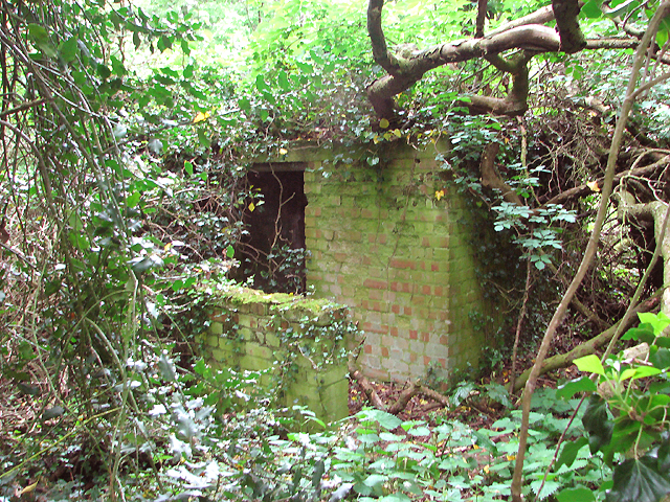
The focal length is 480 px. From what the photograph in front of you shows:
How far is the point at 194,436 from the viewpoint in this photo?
118 cm

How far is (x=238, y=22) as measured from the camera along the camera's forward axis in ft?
34.1

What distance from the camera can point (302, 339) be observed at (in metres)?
3.43

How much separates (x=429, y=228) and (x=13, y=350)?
3338 mm

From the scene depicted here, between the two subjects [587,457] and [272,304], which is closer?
[587,457]

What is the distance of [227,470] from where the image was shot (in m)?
1.91

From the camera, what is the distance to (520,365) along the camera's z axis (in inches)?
193

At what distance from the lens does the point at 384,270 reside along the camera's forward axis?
186 inches

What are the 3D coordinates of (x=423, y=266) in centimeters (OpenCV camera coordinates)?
(83, 14, 447)

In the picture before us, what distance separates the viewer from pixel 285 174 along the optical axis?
6285 millimetres

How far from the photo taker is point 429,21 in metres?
5.56

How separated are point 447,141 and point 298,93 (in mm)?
2081

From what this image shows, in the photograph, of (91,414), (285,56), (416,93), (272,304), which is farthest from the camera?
(285,56)

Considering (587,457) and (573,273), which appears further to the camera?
(573,273)

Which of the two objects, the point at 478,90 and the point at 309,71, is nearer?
the point at 309,71

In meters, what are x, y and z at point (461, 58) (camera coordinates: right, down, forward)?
(0.92, -1.41, 3.48)

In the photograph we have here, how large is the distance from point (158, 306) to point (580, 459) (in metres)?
1.86

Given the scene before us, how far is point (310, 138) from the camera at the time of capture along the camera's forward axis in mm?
5078

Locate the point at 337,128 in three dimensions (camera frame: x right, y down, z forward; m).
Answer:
(0.03, -1.22, 4.71)

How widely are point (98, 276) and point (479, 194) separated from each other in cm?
339

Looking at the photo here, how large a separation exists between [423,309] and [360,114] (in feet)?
6.37

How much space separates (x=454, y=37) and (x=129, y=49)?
20.4 feet

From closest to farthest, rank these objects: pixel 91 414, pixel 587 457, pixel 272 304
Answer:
1. pixel 91 414
2. pixel 587 457
3. pixel 272 304
